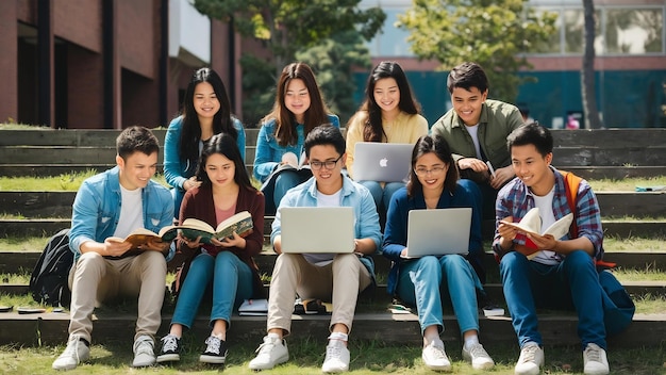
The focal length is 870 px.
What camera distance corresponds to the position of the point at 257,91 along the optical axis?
85.8 ft

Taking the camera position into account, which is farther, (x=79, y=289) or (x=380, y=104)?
(x=380, y=104)

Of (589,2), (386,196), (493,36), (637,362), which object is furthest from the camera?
(493,36)

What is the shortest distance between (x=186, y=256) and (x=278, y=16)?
14.3 m

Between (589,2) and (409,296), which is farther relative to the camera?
(589,2)

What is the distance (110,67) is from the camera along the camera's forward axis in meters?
17.1

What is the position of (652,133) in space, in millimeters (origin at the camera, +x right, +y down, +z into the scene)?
(3026, -509, 8203)

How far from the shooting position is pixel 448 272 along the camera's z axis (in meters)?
4.53

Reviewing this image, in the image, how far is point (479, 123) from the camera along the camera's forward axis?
18.4ft

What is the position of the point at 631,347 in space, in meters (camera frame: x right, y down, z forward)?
(1.58, 0.85, 4.60)

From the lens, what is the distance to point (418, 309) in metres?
4.51

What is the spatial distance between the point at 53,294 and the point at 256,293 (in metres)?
1.18

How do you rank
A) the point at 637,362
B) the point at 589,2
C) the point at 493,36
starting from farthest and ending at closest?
1. the point at 493,36
2. the point at 589,2
3. the point at 637,362

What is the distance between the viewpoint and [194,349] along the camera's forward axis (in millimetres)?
4605

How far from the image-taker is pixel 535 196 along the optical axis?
183 inches

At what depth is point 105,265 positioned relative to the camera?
15.4 feet

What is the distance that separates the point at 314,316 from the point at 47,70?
1048cm

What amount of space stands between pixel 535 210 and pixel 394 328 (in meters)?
1.00

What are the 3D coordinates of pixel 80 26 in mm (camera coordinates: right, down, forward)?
(-4542, -2897, 15578)

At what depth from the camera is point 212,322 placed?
4.52m

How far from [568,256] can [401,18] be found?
19169 millimetres

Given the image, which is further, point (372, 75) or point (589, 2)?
point (589, 2)

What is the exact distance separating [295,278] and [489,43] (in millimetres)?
19232
